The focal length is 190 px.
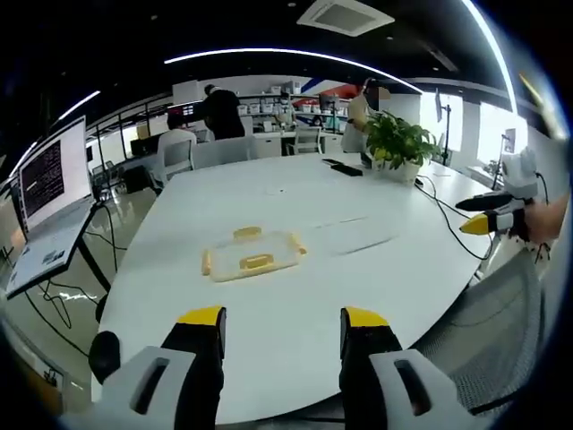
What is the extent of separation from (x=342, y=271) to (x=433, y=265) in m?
0.22

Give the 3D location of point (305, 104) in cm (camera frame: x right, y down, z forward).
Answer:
(64.7, -343.6, 472.8)

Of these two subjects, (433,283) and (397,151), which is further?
(397,151)

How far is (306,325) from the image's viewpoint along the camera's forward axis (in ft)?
0.77

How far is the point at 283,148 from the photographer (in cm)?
310.5

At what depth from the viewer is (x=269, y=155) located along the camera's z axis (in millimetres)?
2954

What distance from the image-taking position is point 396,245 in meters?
0.38

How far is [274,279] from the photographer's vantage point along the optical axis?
0.32 metres

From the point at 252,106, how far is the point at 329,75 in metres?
2.63

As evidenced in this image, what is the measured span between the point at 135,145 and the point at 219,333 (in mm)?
5354

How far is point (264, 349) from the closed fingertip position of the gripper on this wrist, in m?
0.14

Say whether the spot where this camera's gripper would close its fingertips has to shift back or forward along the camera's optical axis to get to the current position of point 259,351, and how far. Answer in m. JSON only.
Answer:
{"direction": "forward", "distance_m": 0.078}

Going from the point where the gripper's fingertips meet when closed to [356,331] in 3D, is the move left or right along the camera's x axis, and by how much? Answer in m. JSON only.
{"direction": "right", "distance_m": 0.039}

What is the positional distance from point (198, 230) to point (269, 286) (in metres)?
0.26

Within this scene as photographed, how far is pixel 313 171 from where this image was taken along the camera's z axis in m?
0.88

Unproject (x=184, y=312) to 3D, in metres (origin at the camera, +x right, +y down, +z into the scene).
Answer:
(-0.158, 0.143, 0.248)

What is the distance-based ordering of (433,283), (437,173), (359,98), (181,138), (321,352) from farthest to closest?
(181,138)
(359,98)
(437,173)
(433,283)
(321,352)

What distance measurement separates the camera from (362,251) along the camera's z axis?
0.37 meters

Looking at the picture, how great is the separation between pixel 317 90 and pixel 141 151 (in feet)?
17.23

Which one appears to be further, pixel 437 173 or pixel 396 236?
pixel 437 173

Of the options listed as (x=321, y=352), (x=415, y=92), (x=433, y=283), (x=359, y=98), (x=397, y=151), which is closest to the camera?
(x=321, y=352)

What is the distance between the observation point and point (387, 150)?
0.69 m

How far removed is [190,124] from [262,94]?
112.36 inches

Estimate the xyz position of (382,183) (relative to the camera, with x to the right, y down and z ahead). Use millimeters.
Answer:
(435, -172, 738)

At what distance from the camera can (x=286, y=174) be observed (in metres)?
0.83

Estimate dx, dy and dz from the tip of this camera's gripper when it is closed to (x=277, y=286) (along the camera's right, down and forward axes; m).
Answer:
(-0.007, 0.055, 0.177)

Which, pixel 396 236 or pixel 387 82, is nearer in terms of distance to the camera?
pixel 396 236
